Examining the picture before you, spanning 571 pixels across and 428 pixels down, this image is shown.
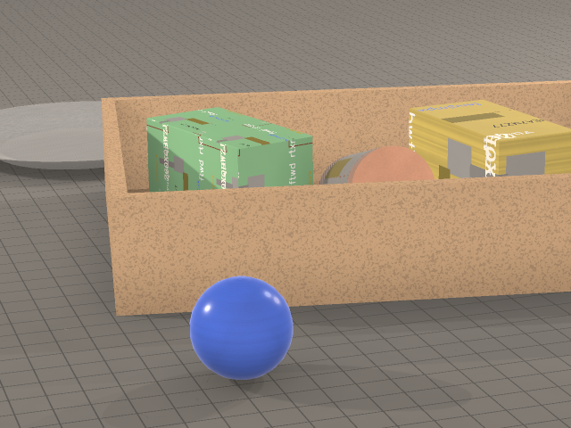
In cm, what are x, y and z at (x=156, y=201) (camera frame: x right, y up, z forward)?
(-7.8, 0.7, 97.9)

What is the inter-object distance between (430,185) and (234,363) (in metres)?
0.202

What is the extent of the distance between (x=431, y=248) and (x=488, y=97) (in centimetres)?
31.2

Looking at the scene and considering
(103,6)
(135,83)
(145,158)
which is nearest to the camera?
(145,158)

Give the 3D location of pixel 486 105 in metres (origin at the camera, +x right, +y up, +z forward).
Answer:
(0.150, 0.081, 1.209)

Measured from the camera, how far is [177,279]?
0.994 m

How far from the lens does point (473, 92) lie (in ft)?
4.225

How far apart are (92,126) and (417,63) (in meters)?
0.454

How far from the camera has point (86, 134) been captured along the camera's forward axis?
1458 mm

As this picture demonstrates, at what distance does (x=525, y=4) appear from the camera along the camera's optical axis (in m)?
2.205

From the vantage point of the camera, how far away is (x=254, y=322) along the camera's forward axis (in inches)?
33.88

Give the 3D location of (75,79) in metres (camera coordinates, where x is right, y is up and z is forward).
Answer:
(-0.224, 0.143, 1.725)

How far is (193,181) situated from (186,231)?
0.572 ft

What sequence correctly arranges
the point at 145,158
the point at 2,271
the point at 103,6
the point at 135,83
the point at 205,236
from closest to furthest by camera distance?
the point at 205,236 → the point at 2,271 → the point at 145,158 → the point at 135,83 → the point at 103,6

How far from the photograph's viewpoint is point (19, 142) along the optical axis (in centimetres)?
143.0

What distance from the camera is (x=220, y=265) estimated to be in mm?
995

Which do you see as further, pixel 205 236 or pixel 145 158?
pixel 145 158

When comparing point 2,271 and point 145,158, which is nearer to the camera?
point 2,271

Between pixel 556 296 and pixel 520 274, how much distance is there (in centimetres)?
2.6

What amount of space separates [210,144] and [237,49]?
0.775m

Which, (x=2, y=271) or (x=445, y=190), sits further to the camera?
(x=2, y=271)

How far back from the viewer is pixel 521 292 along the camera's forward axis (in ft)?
3.364

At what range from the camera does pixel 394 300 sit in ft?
3.332
